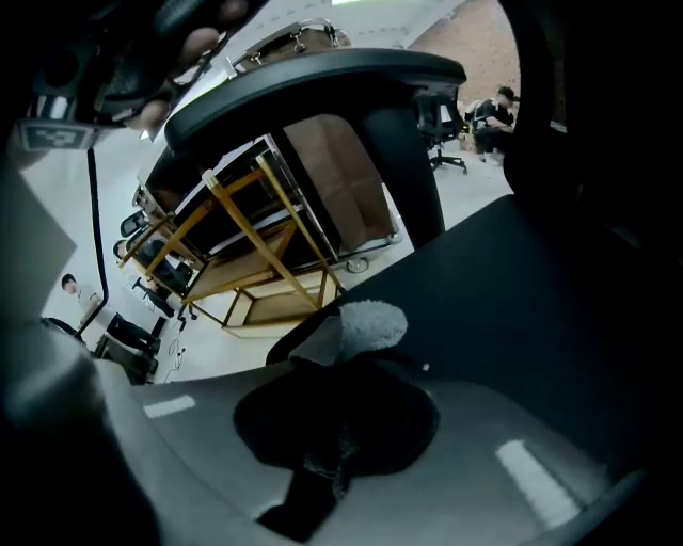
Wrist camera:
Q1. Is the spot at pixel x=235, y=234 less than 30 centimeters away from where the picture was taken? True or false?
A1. false

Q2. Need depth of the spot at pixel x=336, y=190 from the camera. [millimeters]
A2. 596 millimeters

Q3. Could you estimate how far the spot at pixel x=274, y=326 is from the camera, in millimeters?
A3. 715 millimeters

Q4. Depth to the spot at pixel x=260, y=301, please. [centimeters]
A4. 106.0 centimeters

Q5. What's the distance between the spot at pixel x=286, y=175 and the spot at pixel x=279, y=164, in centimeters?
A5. 4.8 centimeters

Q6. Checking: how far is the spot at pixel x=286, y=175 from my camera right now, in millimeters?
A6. 527 millimeters

